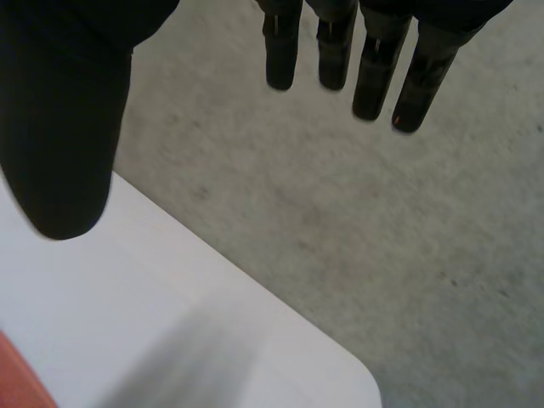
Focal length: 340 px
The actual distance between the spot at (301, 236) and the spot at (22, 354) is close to 41 cm.
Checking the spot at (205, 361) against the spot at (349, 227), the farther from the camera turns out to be the spot at (349, 227).
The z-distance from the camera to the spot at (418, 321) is 56 cm.
